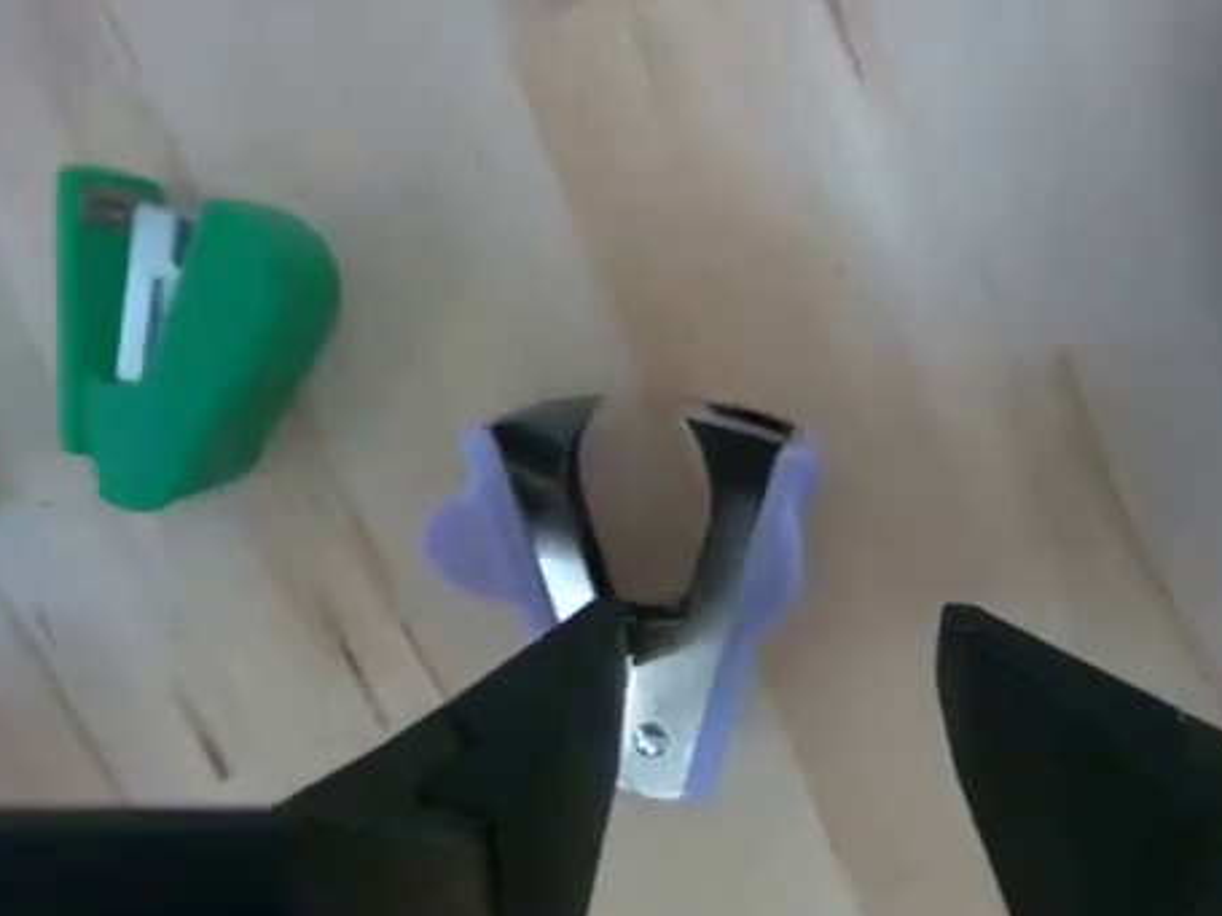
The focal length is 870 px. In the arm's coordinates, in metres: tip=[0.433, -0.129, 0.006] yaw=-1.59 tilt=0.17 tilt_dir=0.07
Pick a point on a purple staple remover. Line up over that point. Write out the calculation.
Purple staple remover: pixel (723, 570)
Going straight down, the gripper lands at: (784, 620)
Offset right in the image ≈ -0.008 m
Offset up in the image ≈ 0.007 m
Image right, in the arm's axes = (cos(yaw), sin(yaw)) = (cos(-1.59), sin(-1.59)) = (-0.019, -1.000)
Image up, in the arm's axes = (-sin(yaw), cos(yaw)) = (1.000, -0.019)
Move = offset right × image right + offset up × image up = -0.008 × (-0.019, -1.000) + 0.007 × (1.000, -0.019) = (0.007, 0.008) m
New position = tip + move = (0.433, -0.129) + (0.007, 0.008) = (0.440, -0.121) m
Length of the move = √(0.007² + 0.008²) = 0.011 m
Lined up before moving (within 0.02 m)? 0.011 < 0.02, so yes
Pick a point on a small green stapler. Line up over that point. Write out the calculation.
Small green stapler: pixel (183, 329)
Going straight down, the gripper lands at: (784, 620)
Offset right in the image ≈ -0.071 m
Offset up in the image ≈ 0.038 m
Image right, in the arm's axes = (cos(yaw), sin(yaw)) = (cos(-1.59), sin(-1.59)) = (-0.019, -1.000)
Image up, in the arm's axes = (-sin(yaw), cos(yaw)) = (1.000, -0.019)
Move = offset right × image right + offset up × image up = -0.071 × (-0.019, -1.000) + 0.038 × (1.000, -0.019) = (0.039, 0.070) m
New position = tip + move = (0.433, -0.129) + (0.039, 0.070) = (0.472, -0.059) m
Length of the move = √(0.039² + 0.070²) = 0.080 m
Lined up before moving (within 0.02 m)? 0.080 ≥ 0.02, so no
